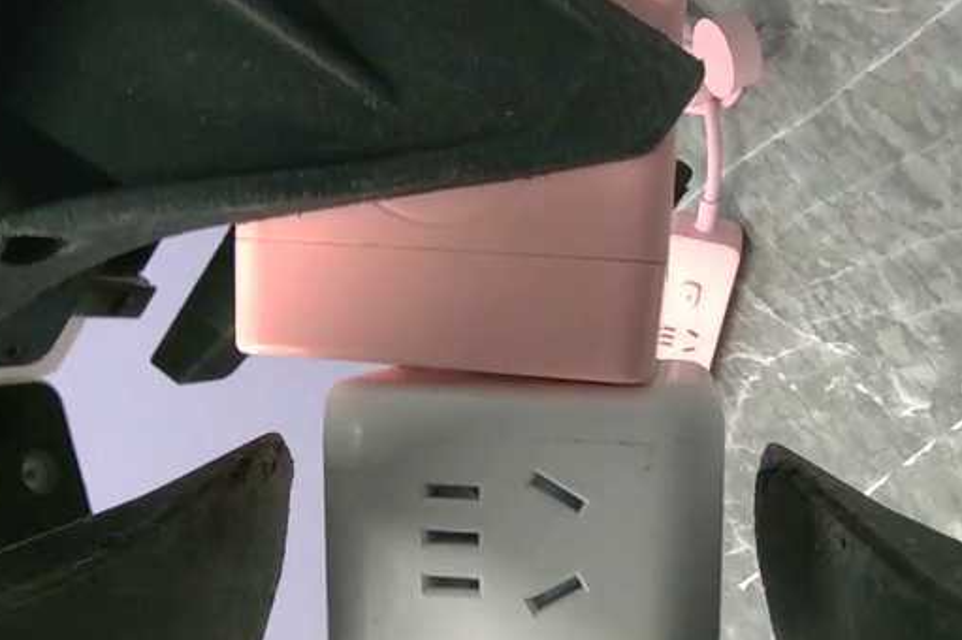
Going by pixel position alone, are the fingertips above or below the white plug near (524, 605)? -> above
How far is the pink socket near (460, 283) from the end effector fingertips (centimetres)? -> 5.2 cm
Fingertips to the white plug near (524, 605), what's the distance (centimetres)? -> 4.3 cm
